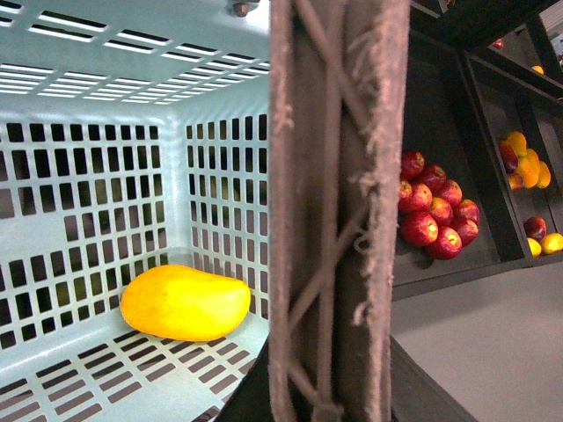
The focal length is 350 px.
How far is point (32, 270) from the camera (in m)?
0.274
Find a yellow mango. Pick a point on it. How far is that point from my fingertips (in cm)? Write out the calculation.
Where the fingertips would meet: pixel (316, 279), depth ≈ 10.2 cm
Yellow mango: pixel (186, 303), depth ≈ 29.0 cm
Forward = object depth − fingertip depth = 29.0 − 10.2 = 18.8 cm
Right of the fingertips ≈ -8.9 cm
Down from the fingertips ≈ 5.4 cm
Total distance = √(forward² + right² + down²) = √(18.8² + (-8.9)² + 5.4²) = 21.5 cm
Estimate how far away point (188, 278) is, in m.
0.305
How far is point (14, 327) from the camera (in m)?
0.267
